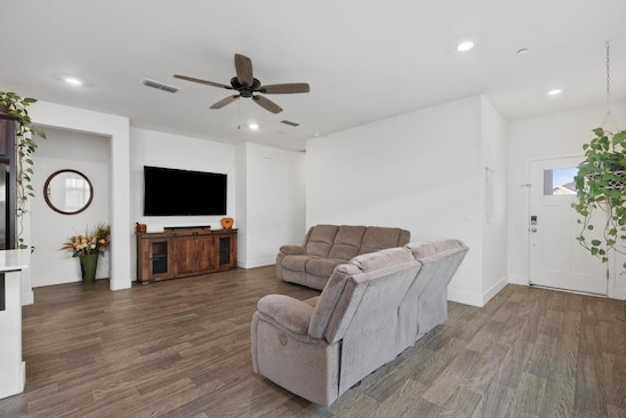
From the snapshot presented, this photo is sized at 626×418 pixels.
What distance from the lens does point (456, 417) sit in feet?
5.54

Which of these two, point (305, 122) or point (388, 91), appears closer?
point (388, 91)

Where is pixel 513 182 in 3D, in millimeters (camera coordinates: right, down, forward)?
(3371, -446, 4623)

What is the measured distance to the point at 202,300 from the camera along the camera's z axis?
401cm

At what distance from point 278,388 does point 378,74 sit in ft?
10.4

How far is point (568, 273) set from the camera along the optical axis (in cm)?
408

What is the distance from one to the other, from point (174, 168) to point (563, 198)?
22.2ft

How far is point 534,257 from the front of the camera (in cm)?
438

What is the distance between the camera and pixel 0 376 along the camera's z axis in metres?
2.02

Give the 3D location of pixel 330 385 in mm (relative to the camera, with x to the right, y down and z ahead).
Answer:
(113, 1056, 1710)

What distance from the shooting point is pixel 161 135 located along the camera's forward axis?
5759mm

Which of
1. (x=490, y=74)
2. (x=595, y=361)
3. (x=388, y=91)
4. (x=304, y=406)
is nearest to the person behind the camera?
(x=304, y=406)

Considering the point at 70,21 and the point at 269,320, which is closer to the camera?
the point at 269,320

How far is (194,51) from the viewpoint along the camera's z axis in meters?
2.83

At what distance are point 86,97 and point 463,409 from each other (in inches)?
208

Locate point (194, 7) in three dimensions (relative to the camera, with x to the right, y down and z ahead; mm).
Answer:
(-870, -1502, 2237)

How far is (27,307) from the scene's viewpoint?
3.84m

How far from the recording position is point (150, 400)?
197cm

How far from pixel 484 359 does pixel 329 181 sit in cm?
396

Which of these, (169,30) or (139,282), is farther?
(139,282)

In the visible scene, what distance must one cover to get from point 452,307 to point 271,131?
4249 mm

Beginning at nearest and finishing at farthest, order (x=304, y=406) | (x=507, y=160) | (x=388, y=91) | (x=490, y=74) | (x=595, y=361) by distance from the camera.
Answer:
(x=304, y=406)
(x=595, y=361)
(x=490, y=74)
(x=388, y=91)
(x=507, y=160)

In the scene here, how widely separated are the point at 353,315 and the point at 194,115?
425 centimetres
